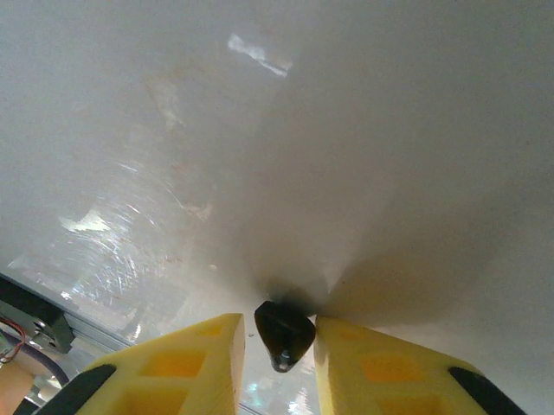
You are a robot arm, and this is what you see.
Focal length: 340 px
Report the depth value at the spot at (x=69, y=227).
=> 109mm
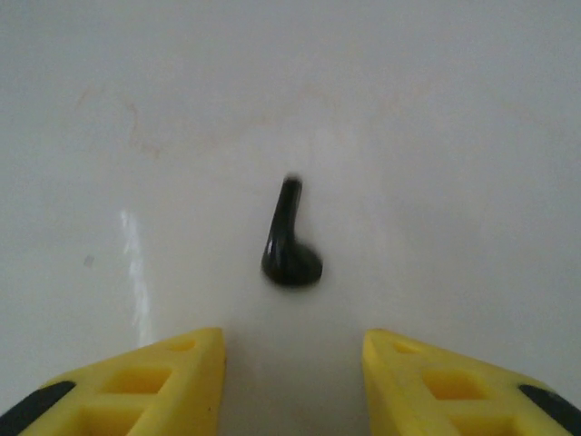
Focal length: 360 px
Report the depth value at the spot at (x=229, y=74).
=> 121mm
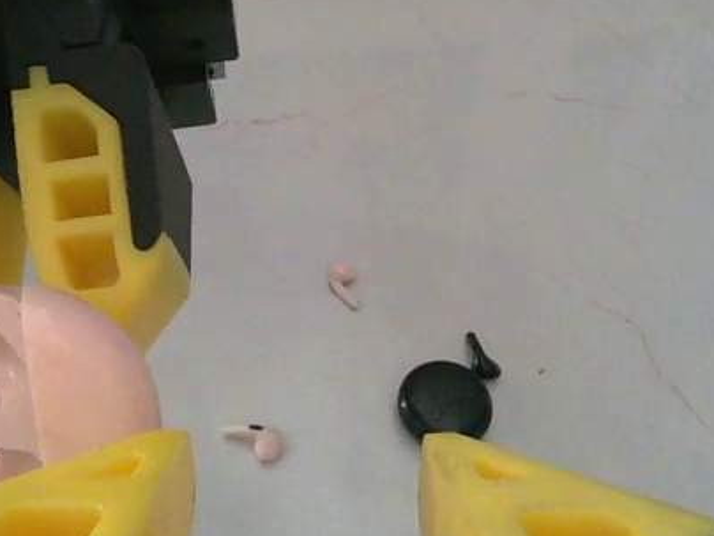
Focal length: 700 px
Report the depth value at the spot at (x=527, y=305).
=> 437mm
